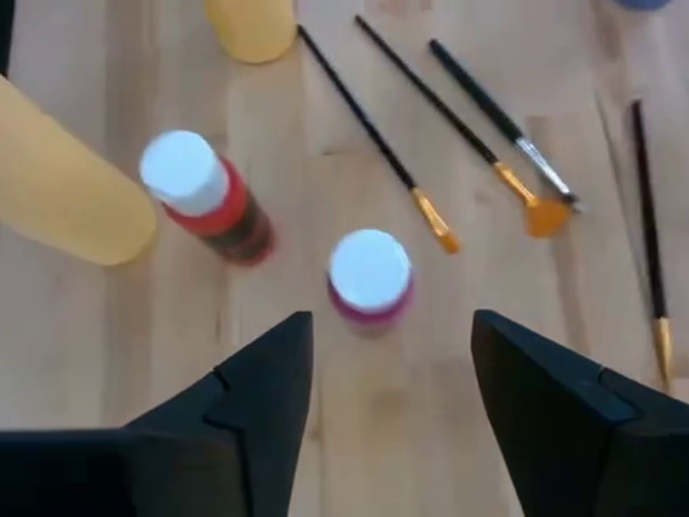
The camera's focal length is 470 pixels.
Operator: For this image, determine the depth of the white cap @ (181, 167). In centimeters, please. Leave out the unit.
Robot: 16.7
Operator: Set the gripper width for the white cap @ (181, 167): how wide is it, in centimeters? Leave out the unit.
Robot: 2.7
